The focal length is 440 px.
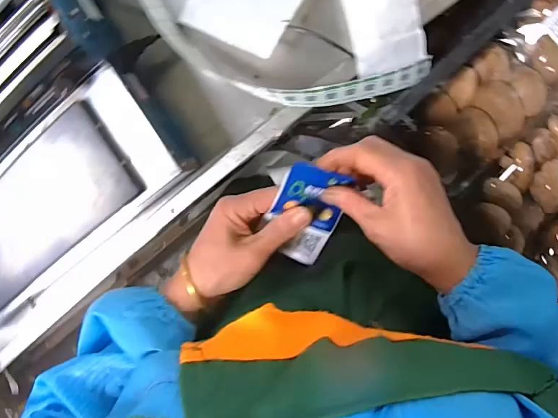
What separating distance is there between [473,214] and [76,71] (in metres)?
0.467

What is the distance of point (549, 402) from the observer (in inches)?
7.79

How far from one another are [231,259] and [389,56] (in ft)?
0.994

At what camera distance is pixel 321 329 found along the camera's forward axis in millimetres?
245

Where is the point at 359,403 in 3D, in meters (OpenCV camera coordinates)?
(0.036, 0.090, 0.188)

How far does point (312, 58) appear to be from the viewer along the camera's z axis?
54.9 centimetres

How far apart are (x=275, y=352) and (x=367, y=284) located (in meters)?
0.160

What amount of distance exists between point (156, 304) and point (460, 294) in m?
0.237

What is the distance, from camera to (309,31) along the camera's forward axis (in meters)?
0.526

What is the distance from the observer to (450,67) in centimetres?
38.7

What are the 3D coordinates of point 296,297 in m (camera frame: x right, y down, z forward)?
(0.015, 0.075, 0.372)

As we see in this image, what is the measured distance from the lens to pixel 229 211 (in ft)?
1.201

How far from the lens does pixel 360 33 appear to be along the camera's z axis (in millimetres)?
468

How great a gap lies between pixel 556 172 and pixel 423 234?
0.733 ft

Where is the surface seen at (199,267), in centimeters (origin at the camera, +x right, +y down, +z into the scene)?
(-6.6, 4.8, 36.0)

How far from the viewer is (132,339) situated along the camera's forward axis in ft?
1.090

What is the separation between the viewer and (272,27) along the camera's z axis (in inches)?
19.30
